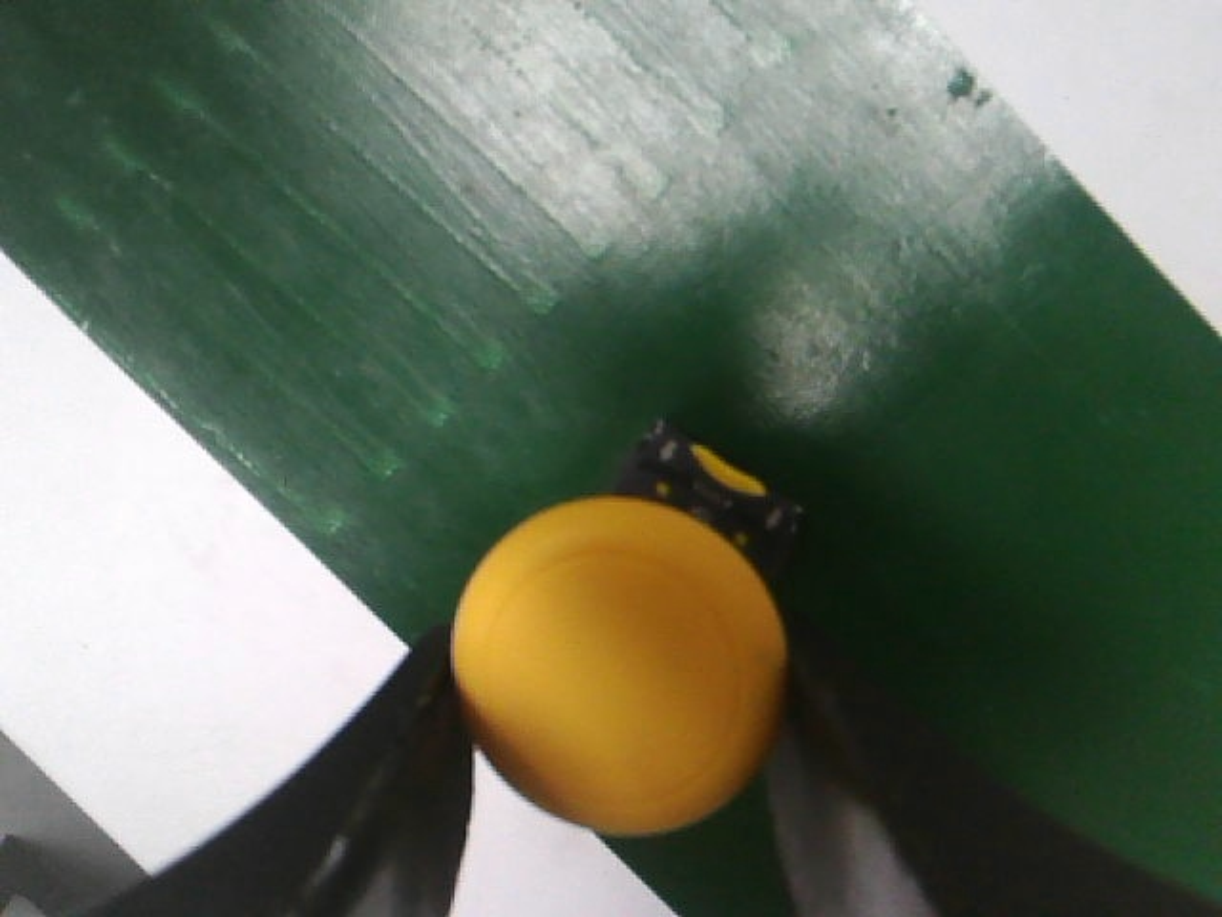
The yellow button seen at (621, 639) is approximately 3.6 centimeters in width.
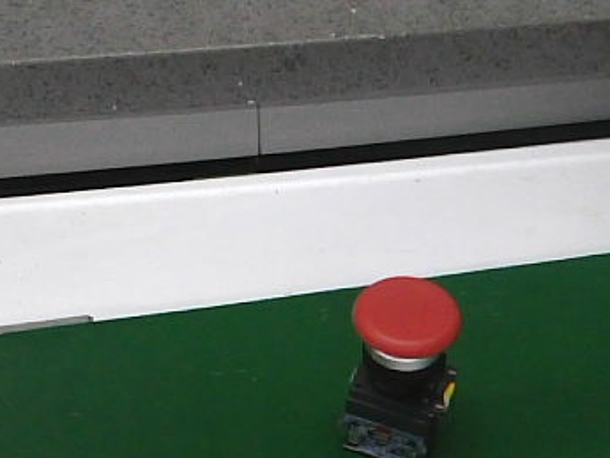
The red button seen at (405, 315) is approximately 3.6 centimeters in width.
